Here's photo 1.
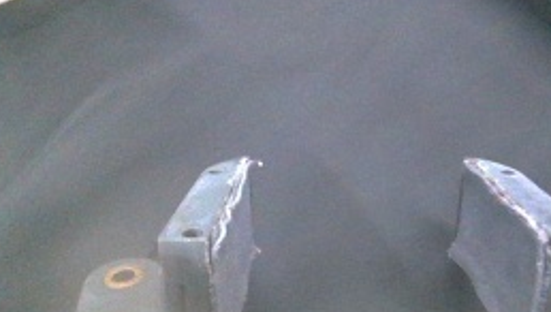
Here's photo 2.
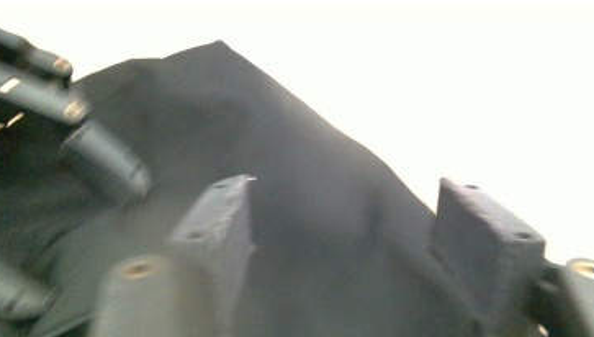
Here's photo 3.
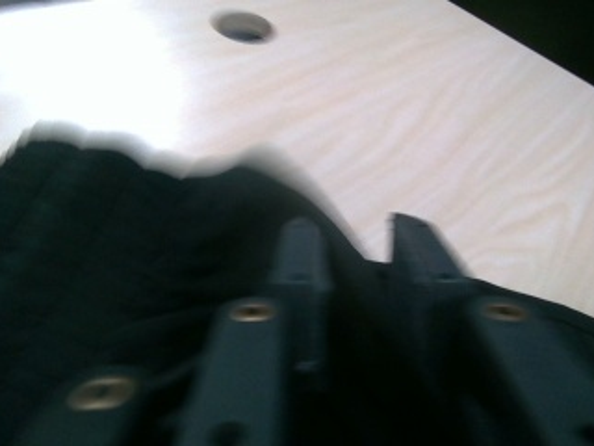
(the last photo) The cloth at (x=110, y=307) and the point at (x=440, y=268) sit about 14.4 cm from each other.
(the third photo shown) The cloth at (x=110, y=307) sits 17.4 cm from the camera.
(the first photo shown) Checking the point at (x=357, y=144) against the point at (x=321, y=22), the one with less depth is the point at (x=357, y=144).
